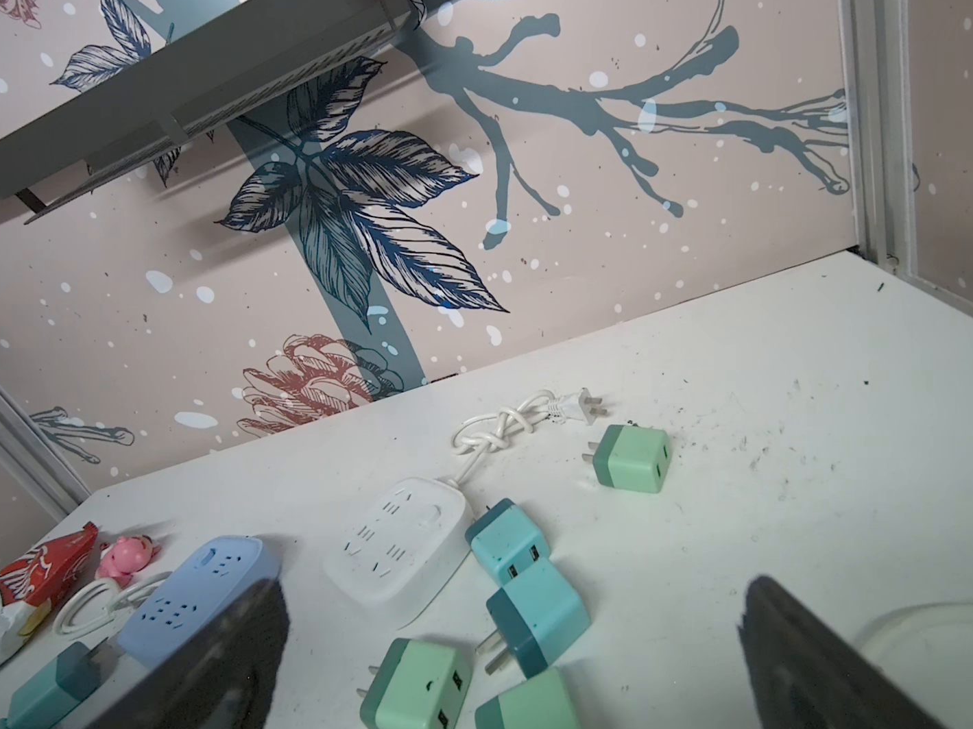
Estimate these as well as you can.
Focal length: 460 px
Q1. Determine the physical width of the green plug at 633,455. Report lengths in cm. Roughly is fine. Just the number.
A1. 5

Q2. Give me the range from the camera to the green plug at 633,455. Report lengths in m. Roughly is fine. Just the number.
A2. 0.33

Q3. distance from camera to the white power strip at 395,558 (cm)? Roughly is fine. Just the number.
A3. 32

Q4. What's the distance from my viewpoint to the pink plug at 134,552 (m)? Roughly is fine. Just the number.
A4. 0.48

